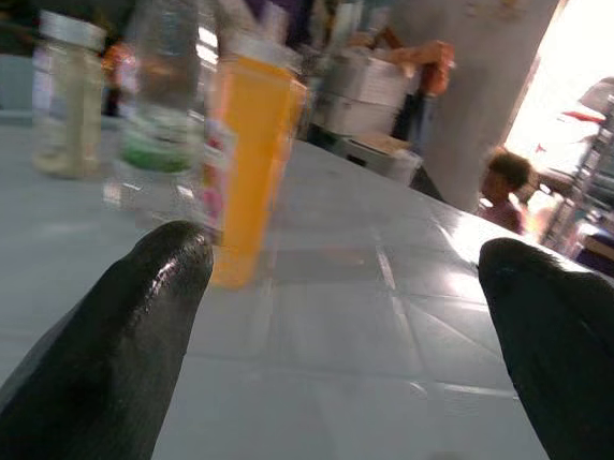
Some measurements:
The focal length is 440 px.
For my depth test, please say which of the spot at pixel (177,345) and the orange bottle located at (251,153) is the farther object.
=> the orange bottle located at (251,153)
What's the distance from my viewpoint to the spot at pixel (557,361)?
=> 7.3 cm
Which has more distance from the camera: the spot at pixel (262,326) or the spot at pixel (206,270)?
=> the spot at pixel (262,326)
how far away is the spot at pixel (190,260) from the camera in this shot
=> 8.7 cm
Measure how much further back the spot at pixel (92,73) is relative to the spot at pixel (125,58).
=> 5.6 cm
